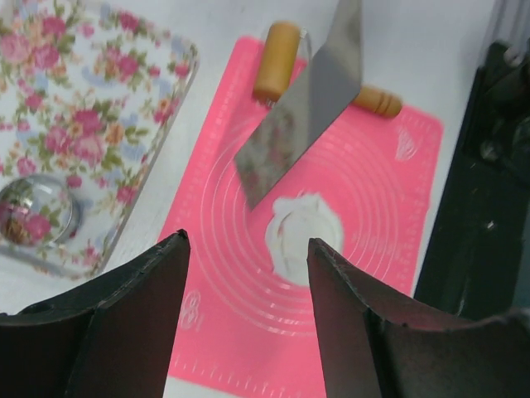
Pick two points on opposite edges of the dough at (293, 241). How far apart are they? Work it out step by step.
True size ≈ 9.6 cm
Endpoints: (273, 263), (327, 205)
Apparent size = √((327 − 273)² + (263 − 205)²) = 79 px
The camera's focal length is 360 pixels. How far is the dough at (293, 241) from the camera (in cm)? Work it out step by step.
Distance from the camera = focal length × true size ÷ apparent size = 360 × 9.6 ÷ 79 = 43.7 cm
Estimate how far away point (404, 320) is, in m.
0.066
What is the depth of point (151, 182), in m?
0.395
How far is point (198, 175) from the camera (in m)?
0.407
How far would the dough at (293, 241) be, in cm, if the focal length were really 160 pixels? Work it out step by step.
Distance from the camera = focal length × true size ÷ apparent size = 160 × 9.6 ÷ 79 = 19.4 cm
